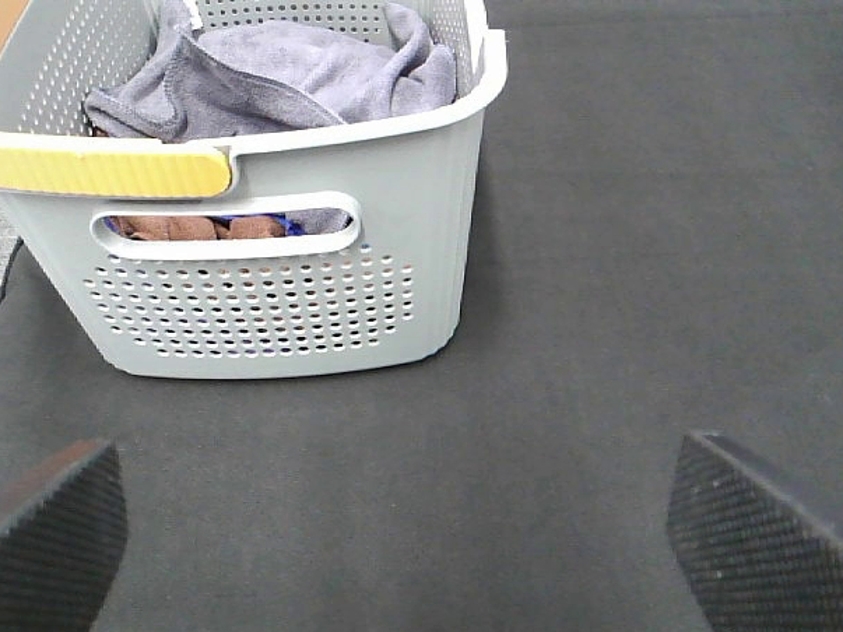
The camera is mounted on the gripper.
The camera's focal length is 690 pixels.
offset from gripper axis to the yellow handle strip located at (92, 167) ... 11.9 cm to the left, then 2.5 cm up
the yellow handle strip located at (92, 167) offset from fingertips along pointing direction ... 17.9 cm
approach-axis distance from the jaw tips to the basket located at (273, 301) ... 23.8 cm
the basket located at (273, 301) sideways distance from gripper ... 6.1 cm to the left
forward gripper travel left to the brown cloth located at (183, 228) ... 32.7 cm
